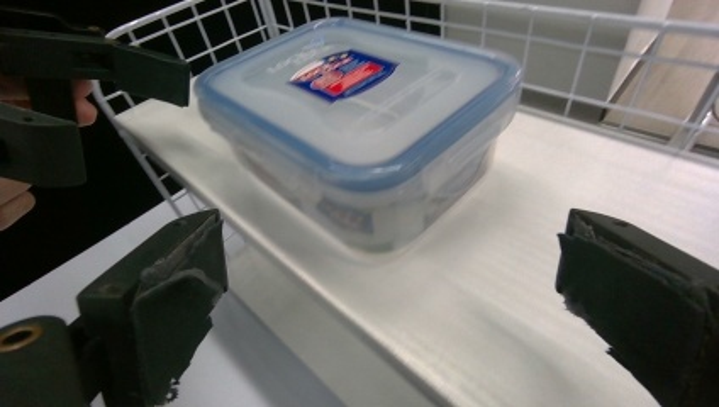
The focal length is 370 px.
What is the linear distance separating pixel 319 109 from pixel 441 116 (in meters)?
0.046

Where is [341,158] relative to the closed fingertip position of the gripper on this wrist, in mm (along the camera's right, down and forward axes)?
(-14, -21, 6)

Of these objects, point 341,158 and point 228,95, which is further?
point 228,95

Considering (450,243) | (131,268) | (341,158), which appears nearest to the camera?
(131,268)

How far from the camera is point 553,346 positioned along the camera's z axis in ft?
0.375

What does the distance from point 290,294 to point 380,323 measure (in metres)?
0.251

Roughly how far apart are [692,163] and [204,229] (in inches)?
8.02

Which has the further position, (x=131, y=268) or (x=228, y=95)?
(x=228, y=95)

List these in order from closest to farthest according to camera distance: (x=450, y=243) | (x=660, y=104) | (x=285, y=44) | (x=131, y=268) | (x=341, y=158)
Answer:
1. (x=131, y=268)
2. (x=341, y=158)
3. (x=450, y=243)
4. (x=285, y=44)
5. (x=660, y=104)

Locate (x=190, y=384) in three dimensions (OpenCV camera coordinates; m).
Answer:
(-0.150, 0.162, 0.327)

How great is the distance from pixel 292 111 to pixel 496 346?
4.31 inches

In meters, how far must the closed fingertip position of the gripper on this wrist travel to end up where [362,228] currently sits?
0.023

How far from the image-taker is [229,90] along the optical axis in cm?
16.0

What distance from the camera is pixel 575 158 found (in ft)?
0.571

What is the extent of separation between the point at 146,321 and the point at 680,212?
188mm

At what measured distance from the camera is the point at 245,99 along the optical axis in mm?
153

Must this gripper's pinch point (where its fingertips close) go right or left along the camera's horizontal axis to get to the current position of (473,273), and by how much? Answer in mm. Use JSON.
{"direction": "right", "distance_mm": 33}

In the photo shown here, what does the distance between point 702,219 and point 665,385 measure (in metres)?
0.118

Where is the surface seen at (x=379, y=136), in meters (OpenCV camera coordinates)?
(0.007, -0.022, 0.125)

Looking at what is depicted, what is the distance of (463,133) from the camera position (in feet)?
0.416

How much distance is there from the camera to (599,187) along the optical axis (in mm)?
160

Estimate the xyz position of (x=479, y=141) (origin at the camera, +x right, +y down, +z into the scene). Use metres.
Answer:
(0.045, -0.023, 0.138)

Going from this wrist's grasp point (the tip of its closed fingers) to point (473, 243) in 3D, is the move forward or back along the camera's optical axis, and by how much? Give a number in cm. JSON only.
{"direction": "forward", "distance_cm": 3.2}

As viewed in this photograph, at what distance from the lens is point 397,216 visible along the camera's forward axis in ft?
0.426

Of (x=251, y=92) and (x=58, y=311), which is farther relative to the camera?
(x=58, y=311)

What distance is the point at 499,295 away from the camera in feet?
0.419

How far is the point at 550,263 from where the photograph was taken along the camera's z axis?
13.5 cm
